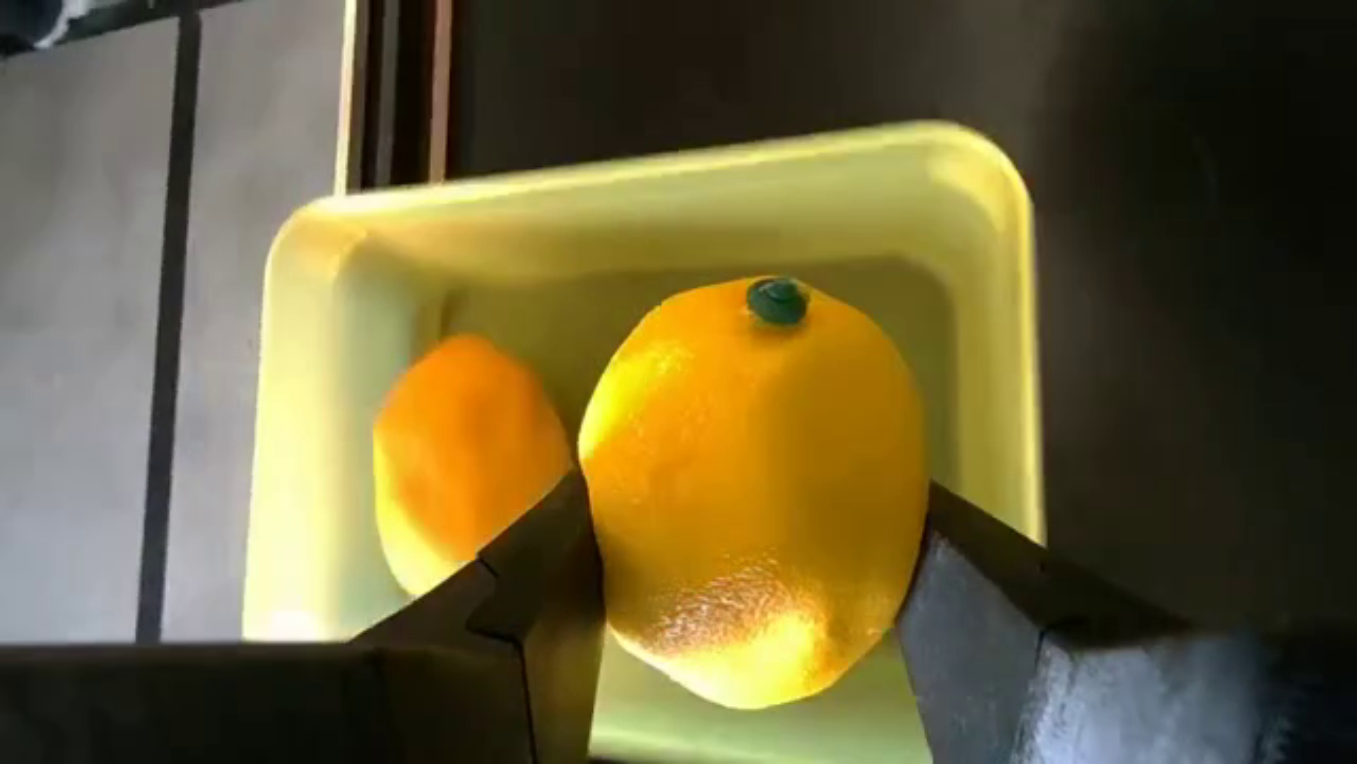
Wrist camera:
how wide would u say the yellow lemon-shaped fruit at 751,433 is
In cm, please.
about 4.2 cm
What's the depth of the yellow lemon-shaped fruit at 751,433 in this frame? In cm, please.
about 7.8 cm
